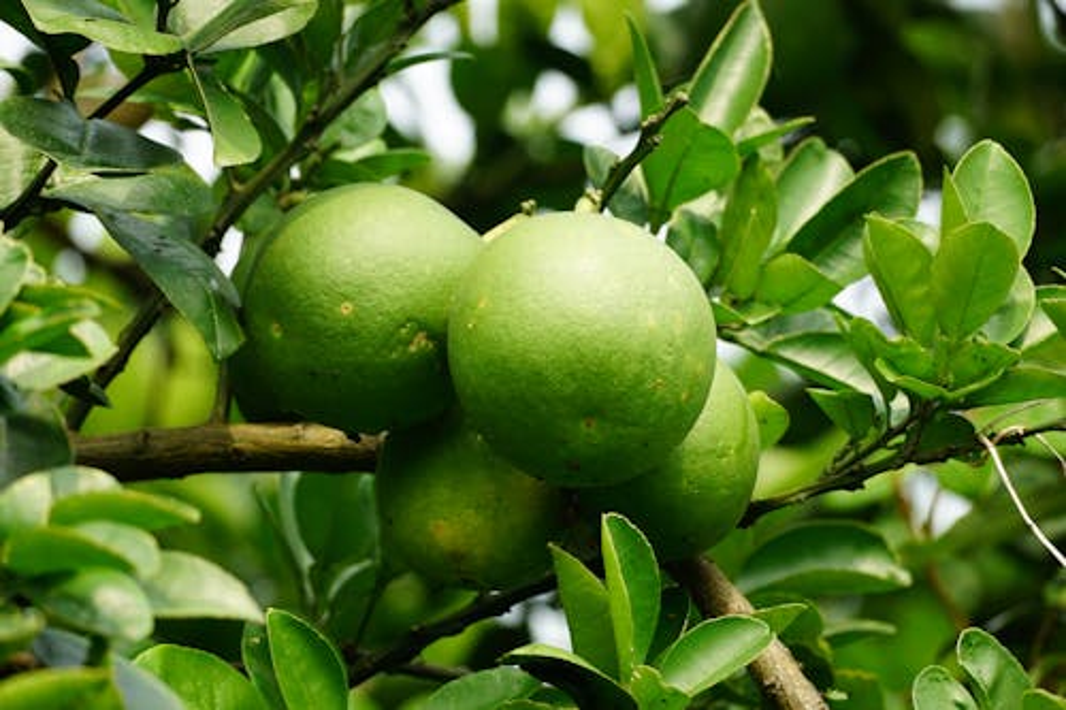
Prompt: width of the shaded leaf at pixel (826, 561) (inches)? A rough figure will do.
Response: 1 inch

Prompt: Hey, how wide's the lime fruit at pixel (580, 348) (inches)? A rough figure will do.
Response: 3 inches

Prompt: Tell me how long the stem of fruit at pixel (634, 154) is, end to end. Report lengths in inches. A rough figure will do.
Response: 2 inches

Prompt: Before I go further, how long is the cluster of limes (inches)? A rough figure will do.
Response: 7 inches

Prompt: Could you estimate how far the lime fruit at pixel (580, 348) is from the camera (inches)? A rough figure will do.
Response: 30 inches

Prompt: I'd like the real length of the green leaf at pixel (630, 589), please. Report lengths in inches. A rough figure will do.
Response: 2 inches

